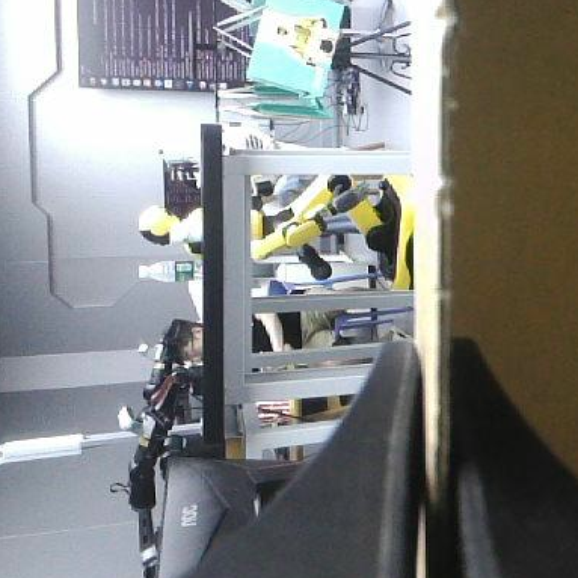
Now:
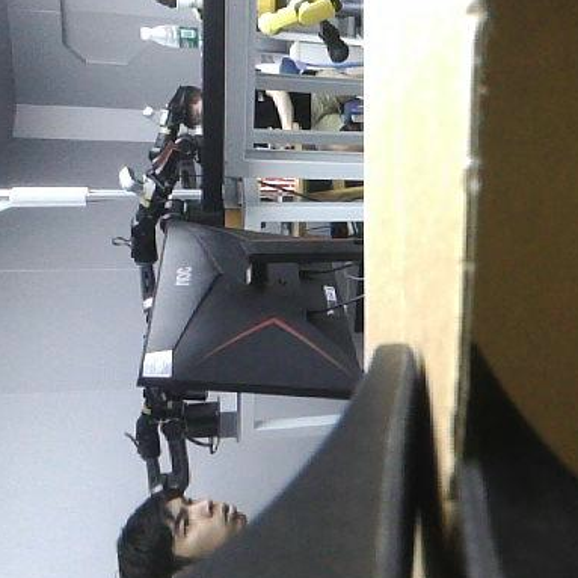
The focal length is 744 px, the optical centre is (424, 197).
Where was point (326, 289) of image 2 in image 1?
hidden
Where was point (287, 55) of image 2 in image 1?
[274, 277]
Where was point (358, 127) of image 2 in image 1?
[346, 341]
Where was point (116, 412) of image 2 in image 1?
out of view
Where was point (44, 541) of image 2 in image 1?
out of view
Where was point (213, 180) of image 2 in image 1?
[214, 409]
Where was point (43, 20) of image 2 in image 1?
[31, 271]
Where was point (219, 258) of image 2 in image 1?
[225, 492]
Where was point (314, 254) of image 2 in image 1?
hidden
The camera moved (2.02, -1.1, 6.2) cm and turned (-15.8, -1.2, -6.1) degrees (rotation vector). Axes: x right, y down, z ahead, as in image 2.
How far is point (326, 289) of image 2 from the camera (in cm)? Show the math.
In image 1: hidden, so can't triangulate
Depth by eye ≈ 143.2 cm
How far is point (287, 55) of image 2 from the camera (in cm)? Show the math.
In image 1: (274, 277)
Lens distortion: small
Without the rotation = (274, 277) rotated by (15.8, 1.2, 6.1) degrees = (292, 55)
Shift in x = 292 - 287 = 5 px, too small to triangulate
Depth by eye ≈ 354.4 cm
